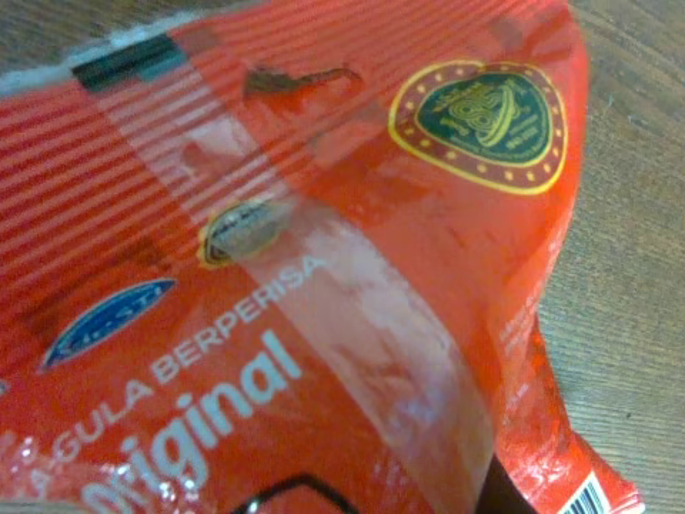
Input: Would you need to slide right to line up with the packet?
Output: No
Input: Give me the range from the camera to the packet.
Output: 0.093 meters
